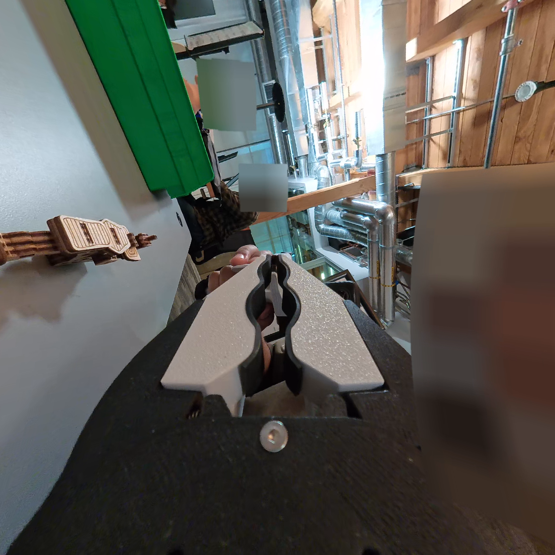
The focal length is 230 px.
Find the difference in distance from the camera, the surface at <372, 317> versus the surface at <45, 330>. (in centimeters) 66.6 centimeters.
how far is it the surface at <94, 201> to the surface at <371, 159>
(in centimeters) 350.1 centimeters.
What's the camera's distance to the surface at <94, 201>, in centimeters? 19.3 centimeters.
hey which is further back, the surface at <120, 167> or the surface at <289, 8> The surface at <289, 8>.
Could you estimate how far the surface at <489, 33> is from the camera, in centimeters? 201.4 centimeters.
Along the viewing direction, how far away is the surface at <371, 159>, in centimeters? 304.8 centimeters.
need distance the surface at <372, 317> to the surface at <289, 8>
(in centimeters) 537.9 centimeters.
